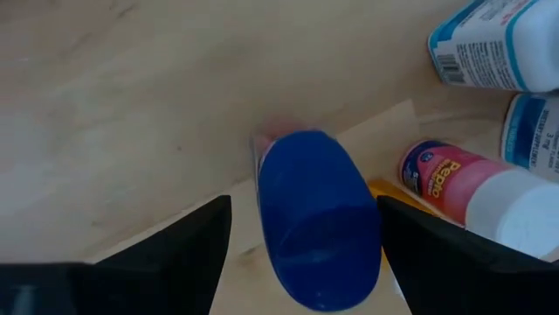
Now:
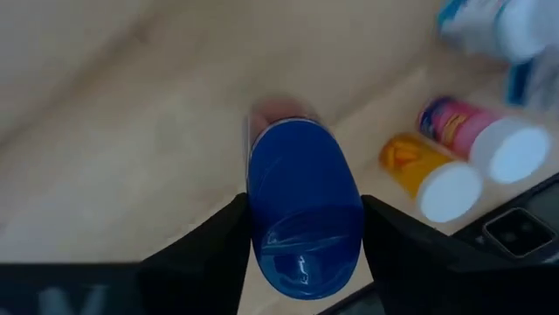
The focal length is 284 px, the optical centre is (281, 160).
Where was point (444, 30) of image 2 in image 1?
[436, 56]
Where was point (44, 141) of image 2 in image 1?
out of view
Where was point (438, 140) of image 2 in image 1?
[423, 193]
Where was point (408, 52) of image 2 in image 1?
[391, 76]
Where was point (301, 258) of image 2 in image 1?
moved
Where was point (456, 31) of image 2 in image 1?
[451, 55]
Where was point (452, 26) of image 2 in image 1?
[448, 48]
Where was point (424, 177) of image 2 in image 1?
hidden
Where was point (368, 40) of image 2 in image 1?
[342, 53]
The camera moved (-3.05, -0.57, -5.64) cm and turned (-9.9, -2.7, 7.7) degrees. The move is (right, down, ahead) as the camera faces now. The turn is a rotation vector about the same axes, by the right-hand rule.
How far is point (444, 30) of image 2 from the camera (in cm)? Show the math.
Match in image 1: (436, 56)
Lens distortion: small
Without the rotation = (436, 56) rotated by (9.9, 2.7, -7.7) degrees = (448, -32)
Shift in y = -32 − 30 = -62 px
Pixels from centre = -32 − 160 = -192 px
Depth = (focal length × move down − pixels from centre × move ahead) / shift = (284 × (-0.57) − (-192) × (-5.64)) / (-62) = (-161.88 − 1082.88) / (-62) = -1244.76 / (-62) = 20.1 cm
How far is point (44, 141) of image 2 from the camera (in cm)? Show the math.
Match in image 1: out of view, so can't triangulate
Depth by eye ≈ 19.3 cm
